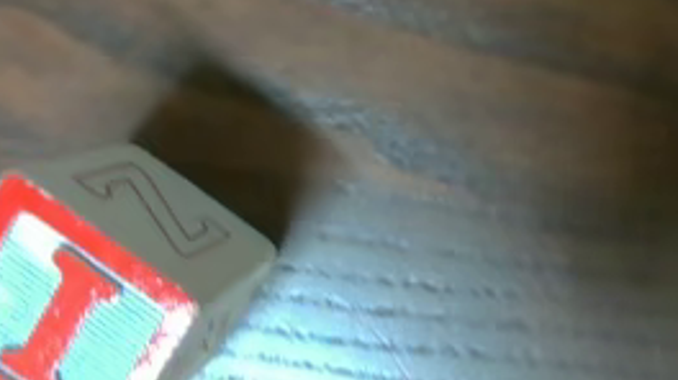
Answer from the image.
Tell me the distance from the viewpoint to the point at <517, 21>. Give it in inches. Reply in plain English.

The range from the camera to the point at <517, 21> is 4.8 in.

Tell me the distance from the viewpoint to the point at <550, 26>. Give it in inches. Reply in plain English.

The range from the camera to the point at <550, 26> is 4.7 in.

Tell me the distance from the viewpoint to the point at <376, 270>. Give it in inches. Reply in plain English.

The range from the camera to the point at <376, 270> is 5.2 in.

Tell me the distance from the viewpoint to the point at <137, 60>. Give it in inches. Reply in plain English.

The range from the camera to the point at <137, 60> is 5.4 in.

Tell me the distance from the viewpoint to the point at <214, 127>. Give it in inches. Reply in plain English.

The range from the camera to the point at <214, 127> is 5.4 in.

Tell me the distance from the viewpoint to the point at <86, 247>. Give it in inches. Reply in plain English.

The range from the camera to the point at <86, 247> is 4.4 in.

